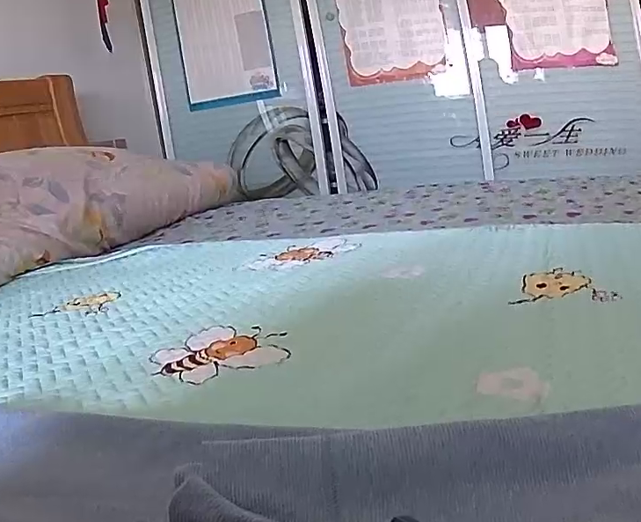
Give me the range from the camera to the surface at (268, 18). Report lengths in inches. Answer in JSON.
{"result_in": 106}
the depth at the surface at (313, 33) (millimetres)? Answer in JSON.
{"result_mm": 2657}
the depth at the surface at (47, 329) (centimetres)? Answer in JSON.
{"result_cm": 73}
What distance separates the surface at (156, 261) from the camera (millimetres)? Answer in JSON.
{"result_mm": 1080}
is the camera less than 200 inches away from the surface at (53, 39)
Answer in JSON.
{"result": true}
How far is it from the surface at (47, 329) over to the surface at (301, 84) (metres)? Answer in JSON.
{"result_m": 2.16}
